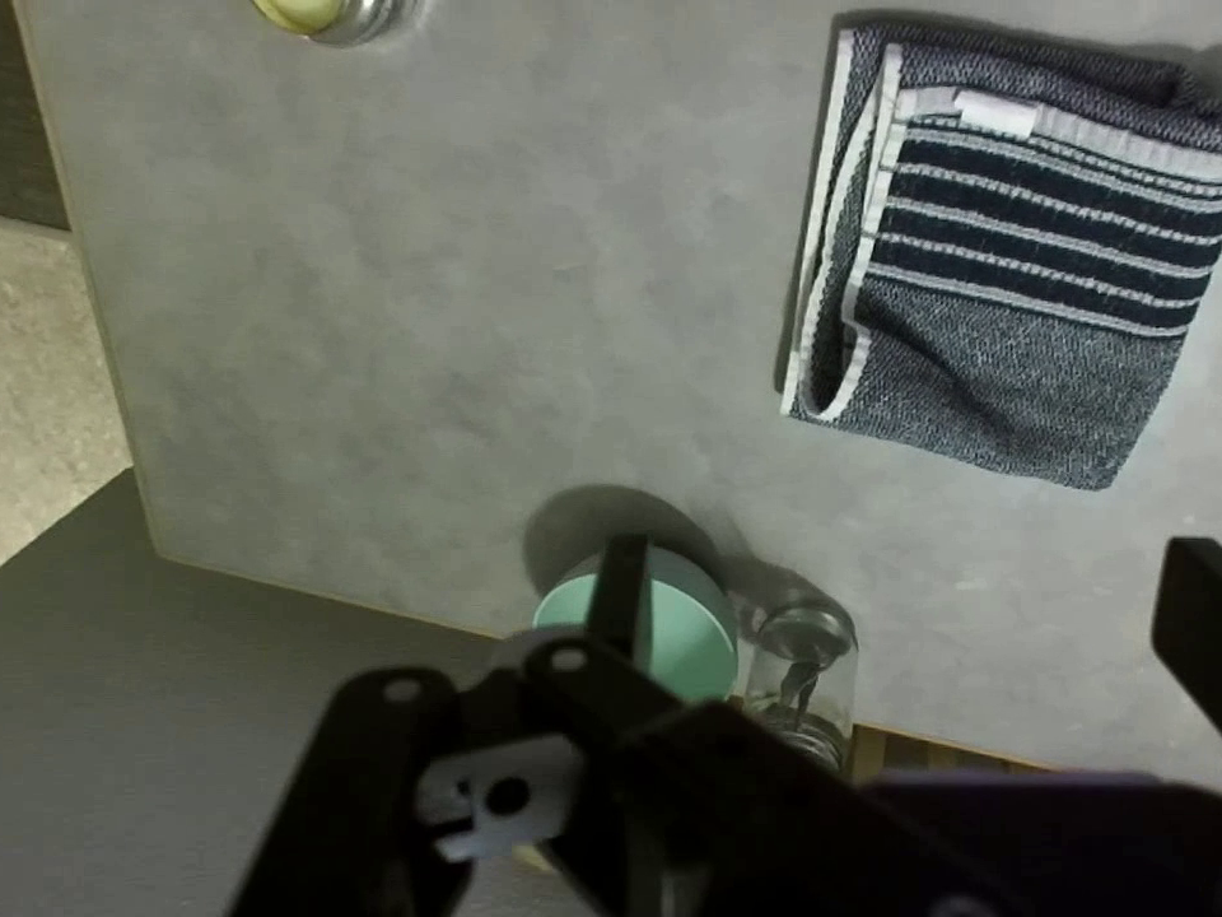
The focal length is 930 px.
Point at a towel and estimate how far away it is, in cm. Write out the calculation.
Position in the image: (1041, 256)
Opposite edges: (805, 209), (1205, 290)
Apparent size = sqrt((1205 - 805)^2 + (290 - 209)^2) = 408 px
True size: about 21.9 cm
Distance from the camera = focal length * true size / apparent size = 930 * 21.9 / 408 = 49.9 cm
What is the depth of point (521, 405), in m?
0.67
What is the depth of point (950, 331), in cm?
54.0
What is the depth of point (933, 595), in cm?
69.2
